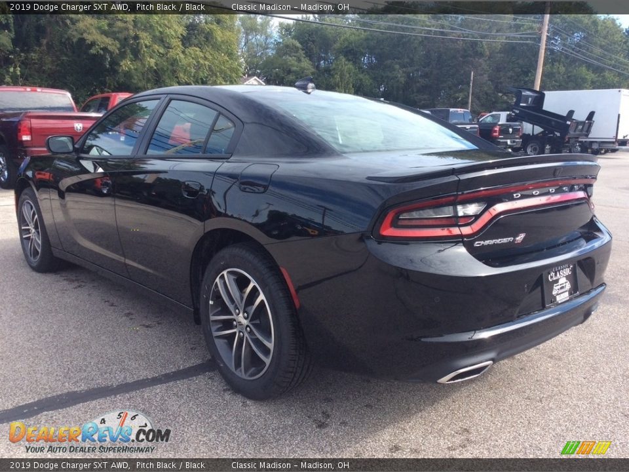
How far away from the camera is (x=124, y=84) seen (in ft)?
77.4

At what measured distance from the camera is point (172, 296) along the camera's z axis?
10.8ft

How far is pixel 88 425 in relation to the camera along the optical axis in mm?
2582

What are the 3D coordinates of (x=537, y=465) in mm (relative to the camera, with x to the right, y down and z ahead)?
(917, 944, 2320)

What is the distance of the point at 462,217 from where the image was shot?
227cm

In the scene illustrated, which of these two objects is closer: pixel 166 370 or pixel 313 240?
pixel 313 240

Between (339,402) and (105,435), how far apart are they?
3.60ft

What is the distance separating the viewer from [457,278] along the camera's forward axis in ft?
7.19

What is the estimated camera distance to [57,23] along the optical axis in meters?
21.2

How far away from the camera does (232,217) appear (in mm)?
2717

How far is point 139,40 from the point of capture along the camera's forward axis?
22.0 m

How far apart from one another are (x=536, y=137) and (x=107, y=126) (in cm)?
2041

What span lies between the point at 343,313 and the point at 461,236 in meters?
0.57

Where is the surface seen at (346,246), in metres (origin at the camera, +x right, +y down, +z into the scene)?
(0.13, 0.04, 2.28)

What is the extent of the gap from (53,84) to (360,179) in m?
23.7

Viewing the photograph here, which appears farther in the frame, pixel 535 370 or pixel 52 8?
pixel 52 8

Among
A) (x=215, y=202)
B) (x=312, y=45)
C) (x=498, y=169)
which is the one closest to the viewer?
(x=498, y=169)

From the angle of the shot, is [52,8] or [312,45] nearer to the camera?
[52,8]

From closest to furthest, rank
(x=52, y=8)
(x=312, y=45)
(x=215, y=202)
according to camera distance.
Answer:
(x=215, y=202)
(x=52, y=8)
(x=312, y=45)

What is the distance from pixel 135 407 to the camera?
8.95ft

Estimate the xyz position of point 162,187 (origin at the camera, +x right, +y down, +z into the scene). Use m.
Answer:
(-0.86, -0.28, 3.19)

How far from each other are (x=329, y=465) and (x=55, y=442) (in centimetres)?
120

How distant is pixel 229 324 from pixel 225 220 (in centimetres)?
56
